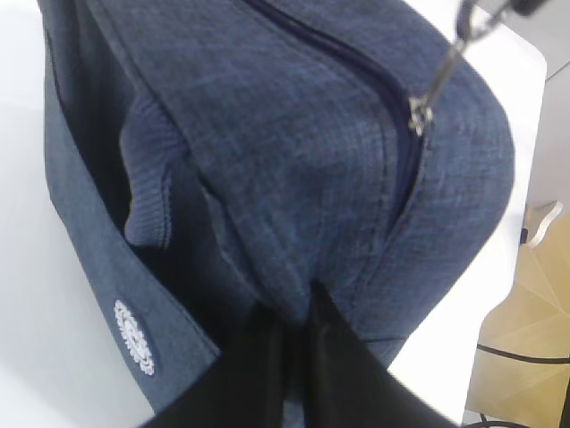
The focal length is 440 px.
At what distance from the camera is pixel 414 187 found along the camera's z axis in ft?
0.362

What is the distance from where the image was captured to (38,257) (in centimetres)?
26.3

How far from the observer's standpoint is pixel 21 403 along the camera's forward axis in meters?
0.233

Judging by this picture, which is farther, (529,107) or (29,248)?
(529,107)

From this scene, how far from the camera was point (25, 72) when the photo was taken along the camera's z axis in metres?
0.306

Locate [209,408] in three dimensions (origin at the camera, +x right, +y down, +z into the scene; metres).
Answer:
(-0.011, 0.029, 0.066)

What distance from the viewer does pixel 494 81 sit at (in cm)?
55.7

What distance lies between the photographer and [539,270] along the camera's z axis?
1.554m

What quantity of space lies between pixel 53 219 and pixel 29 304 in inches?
2.04

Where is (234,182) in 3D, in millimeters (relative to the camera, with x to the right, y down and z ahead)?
(-11, -7, 94)

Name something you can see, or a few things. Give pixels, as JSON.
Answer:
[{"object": "ribbed loop handle", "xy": [147, 192]}, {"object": "zipper", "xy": [357, 72]}]

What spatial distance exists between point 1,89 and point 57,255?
0.124m

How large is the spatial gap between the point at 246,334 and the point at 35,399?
20.4cm

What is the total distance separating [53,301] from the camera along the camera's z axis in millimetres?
257

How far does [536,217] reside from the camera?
129.9 centimetres

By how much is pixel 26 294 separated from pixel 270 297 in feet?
0.694

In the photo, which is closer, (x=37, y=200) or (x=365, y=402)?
(x=365, y=402)
